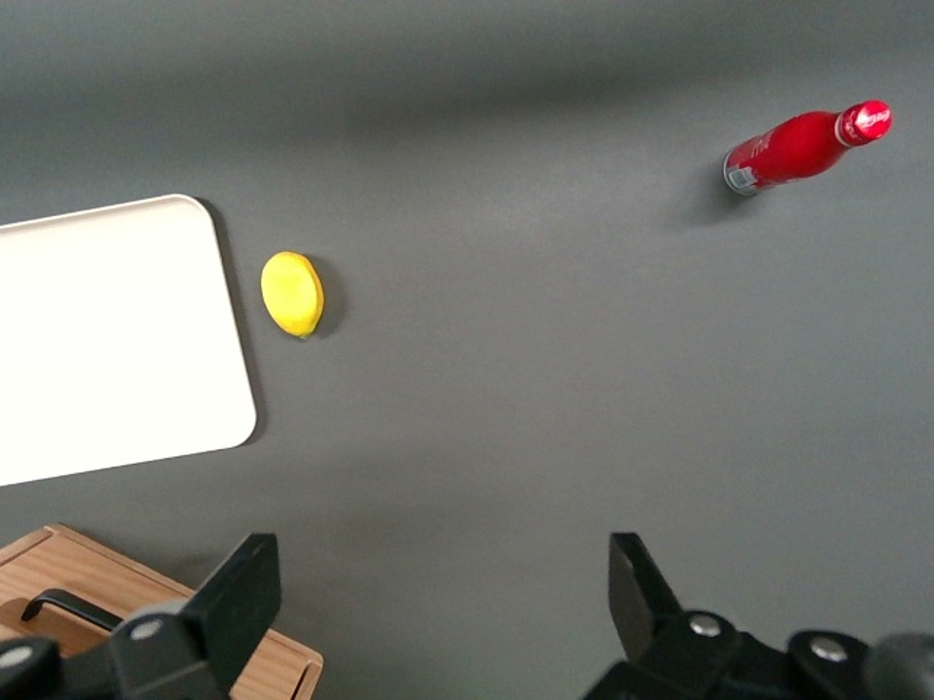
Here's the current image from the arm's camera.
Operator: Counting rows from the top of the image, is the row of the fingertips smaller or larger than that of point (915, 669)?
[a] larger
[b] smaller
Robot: [b]
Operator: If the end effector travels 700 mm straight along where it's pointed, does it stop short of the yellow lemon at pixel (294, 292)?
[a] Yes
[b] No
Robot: [b]
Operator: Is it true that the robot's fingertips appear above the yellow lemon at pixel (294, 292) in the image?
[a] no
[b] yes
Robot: [a]
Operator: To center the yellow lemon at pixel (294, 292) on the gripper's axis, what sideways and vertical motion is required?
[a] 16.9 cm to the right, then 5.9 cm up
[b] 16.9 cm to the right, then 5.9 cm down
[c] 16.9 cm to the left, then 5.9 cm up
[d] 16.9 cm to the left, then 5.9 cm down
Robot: [c]
